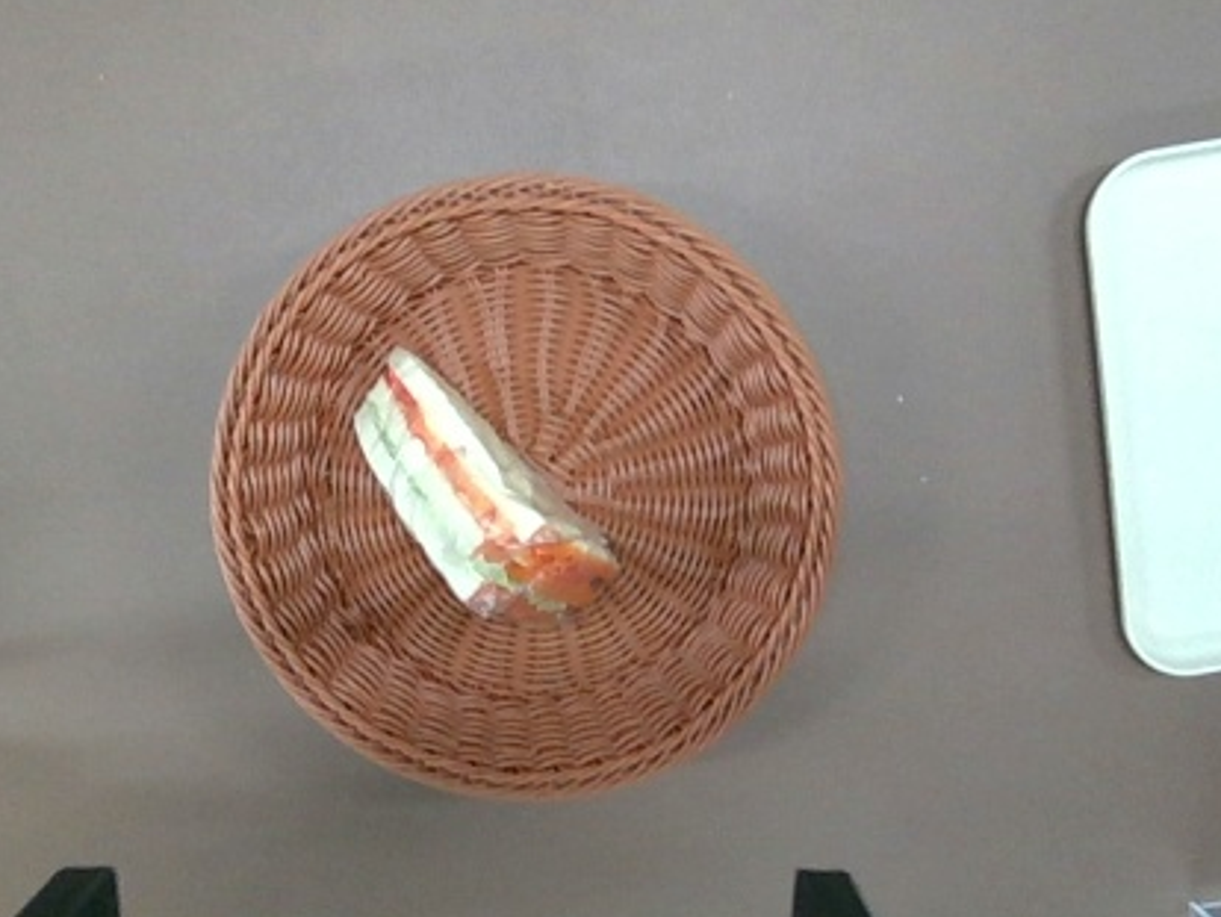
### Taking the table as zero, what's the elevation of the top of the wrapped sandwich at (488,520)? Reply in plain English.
Measured up from the table, the highest point of the wrapped sandwich at (488,520) is at 12.7 cm.

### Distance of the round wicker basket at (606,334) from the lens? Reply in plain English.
From the viewpoint of this photo, the round wicker basket at (606,334) is 56.4 cm away.

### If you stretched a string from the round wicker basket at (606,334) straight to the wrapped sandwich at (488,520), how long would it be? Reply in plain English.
The Euclidean distance from the round wicker basket at (606,334) to the wrapped sandwich at (488,520) measures 13.9 cm.

